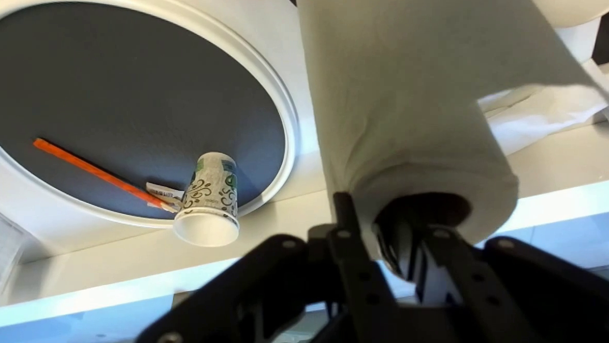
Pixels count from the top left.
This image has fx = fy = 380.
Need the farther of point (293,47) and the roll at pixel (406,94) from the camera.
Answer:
point (293,47)
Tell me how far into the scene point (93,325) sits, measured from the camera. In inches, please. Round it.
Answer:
roughly 39 in
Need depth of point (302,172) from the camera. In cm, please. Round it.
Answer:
roughly 66 cm
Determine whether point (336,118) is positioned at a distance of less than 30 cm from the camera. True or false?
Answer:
true
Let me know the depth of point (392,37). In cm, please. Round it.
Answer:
roughly 17 cm
